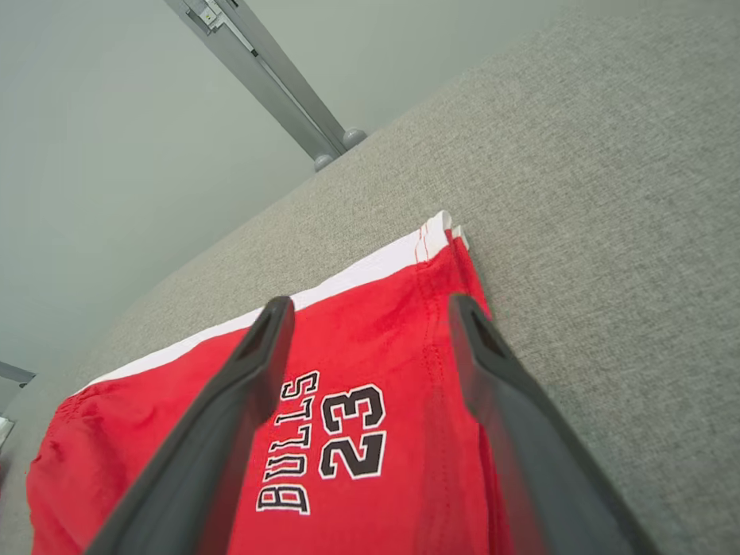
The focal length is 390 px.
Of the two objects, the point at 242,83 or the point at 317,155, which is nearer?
the point at 242,83

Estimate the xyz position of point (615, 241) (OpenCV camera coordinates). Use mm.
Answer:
(95, -14, 153)

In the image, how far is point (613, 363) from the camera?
132 millimetres

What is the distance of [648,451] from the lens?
116 millimetres

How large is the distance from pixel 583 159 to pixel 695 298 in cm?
8.0

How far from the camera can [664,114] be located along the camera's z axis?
17.1cm

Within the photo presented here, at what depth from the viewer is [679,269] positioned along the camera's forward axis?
5.37 inches

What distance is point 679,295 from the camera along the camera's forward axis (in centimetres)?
13.2

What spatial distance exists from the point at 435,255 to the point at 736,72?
5.90 inches

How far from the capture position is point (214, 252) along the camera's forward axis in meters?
0.37

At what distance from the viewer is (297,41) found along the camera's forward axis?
0.49 meters

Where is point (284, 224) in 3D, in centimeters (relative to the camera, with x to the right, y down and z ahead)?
(-6.8, -4.3, 31.2)

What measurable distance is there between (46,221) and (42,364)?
43.5 cm

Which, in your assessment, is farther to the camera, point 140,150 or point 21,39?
point 140,150

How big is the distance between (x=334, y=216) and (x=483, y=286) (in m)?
0.13

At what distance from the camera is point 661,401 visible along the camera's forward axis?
0.12 metres

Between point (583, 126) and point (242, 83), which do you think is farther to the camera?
point (242, 83)

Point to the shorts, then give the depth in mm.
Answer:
(358, 436), 159 mm
